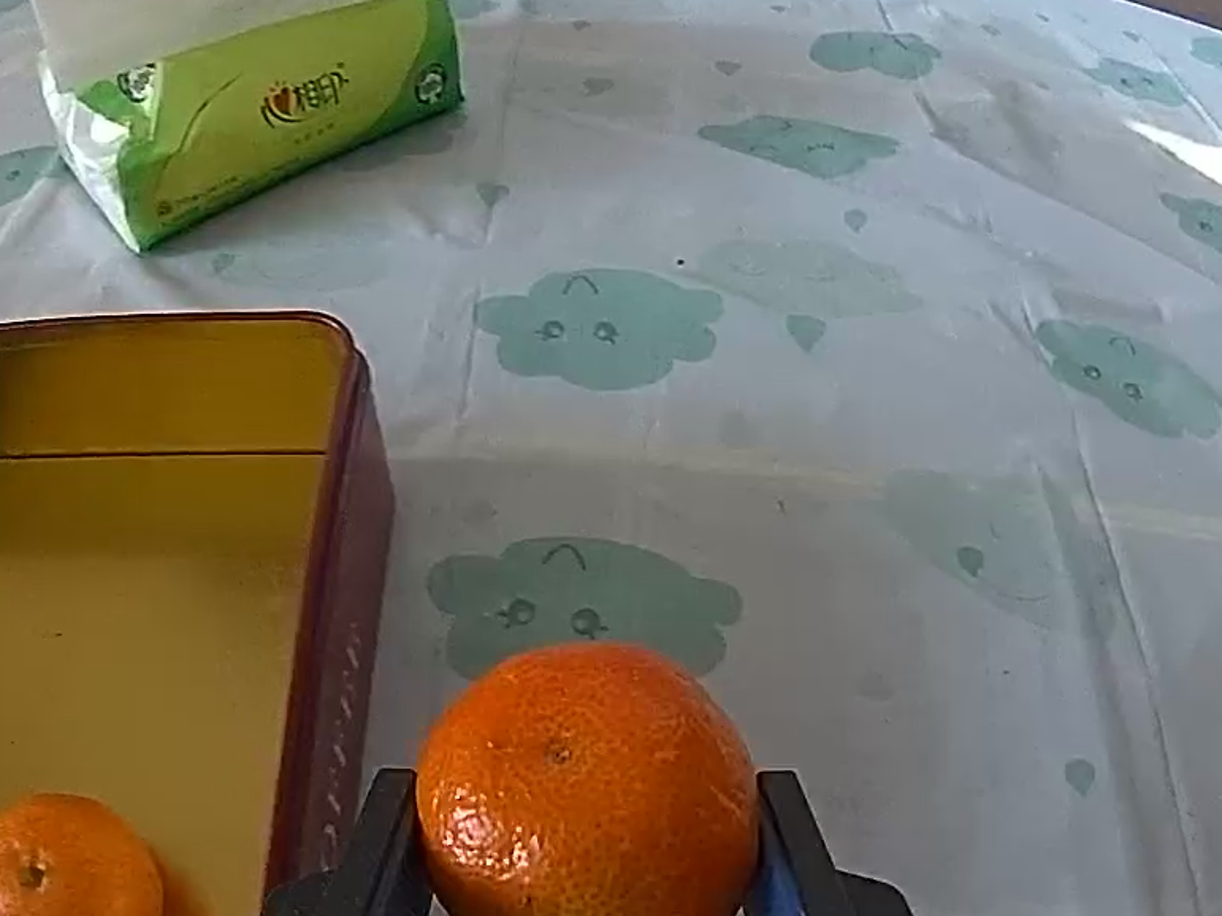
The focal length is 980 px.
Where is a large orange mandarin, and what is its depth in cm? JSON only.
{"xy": [591, 812], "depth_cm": 9.6}
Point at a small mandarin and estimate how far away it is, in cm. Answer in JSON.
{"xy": [65, 891], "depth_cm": 14.6}
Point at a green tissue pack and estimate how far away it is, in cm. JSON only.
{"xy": [255, 95], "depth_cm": 27.5}
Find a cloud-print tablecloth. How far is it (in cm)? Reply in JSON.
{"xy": [992, 357], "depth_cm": 26.7}
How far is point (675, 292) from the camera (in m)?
0.277
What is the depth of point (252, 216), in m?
0.298
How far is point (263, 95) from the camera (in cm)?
27.6
